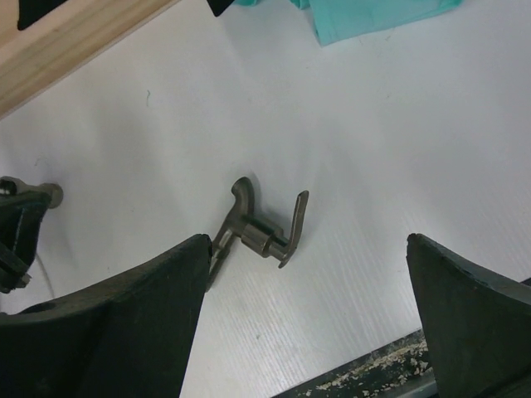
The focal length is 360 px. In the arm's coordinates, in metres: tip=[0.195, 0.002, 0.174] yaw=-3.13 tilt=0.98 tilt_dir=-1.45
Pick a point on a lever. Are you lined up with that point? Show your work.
Lever: at (260, 234)
Going straight down, the gripper lands at: (338, 235)
Gap right in the picture ≈ -0.062 m
Gap up in the picture ≈ 0.001 m
Picture right, in the arm's axes = (cos(yaw), sin(yaw)) = (cos(-3.13), sin(-3.13)) = (-1.000, -0.012)
Picture up, in the arm's axes = (-sin(yaw), cos(yaw)) = (0.012, -1.000)
Move = gap right · picture right + gap up · picture up = -0.062 · (-1.000, -0.012) + 0.001 · (0.012, -1.000) = (0.062, 0.000) m
Target = tip + move = (0.195, 0.002) + (0.062, 0.000) = (0.257, 0.002) m
Length of the move = √(0.062² + 0.000²) = 0.062 m
Lined up (within 0.02 m)? 0.062 ≥ 0.02, so no
